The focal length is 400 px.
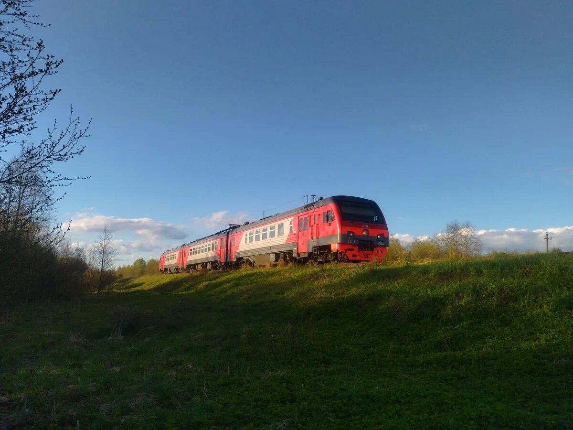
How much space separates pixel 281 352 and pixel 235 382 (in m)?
1.48

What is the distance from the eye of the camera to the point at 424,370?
20.1ft

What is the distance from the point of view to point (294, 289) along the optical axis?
13.5 metres

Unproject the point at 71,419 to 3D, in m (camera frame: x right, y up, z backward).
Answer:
(-2.80, -2.66, -5.16)

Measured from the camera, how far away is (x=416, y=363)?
6469 millimetres

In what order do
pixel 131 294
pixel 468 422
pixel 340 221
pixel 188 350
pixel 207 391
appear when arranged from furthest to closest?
pixel 131 294 > pixel 340 221 > pixel 188 350 > pixel 207 391 > pixel 468 422

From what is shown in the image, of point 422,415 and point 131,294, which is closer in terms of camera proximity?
point 422,415

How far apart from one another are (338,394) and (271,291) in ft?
30.8

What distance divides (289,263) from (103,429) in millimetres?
15334

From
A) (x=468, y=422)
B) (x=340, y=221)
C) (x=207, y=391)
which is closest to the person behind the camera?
(x=468, y=422)

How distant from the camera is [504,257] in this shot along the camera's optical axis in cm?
1188

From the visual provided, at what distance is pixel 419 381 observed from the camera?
18.5 ft

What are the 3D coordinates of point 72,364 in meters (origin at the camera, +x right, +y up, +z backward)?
(-4.65, -3.25, -8.60)

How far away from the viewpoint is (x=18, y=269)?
5008 mm

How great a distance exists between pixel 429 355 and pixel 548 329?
2.06 meters

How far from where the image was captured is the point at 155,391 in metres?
5.95

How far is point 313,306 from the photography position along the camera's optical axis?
35.1ft

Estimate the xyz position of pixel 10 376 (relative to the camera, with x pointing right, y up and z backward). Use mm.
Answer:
(-5361, -3142, -7695)

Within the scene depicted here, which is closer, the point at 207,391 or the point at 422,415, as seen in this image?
the point at 422,415

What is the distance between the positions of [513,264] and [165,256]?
164 feet

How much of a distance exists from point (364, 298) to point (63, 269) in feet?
57.5

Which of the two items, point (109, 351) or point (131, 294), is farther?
point (131, 294)

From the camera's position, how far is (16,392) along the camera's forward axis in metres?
6.61
